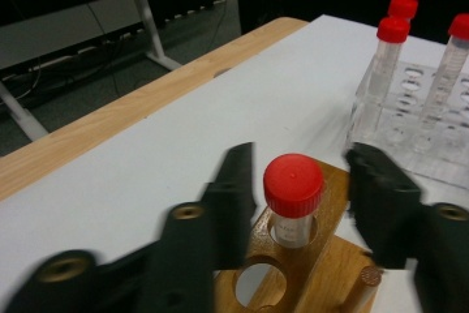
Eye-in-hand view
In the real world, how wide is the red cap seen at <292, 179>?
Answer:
1.9 cm
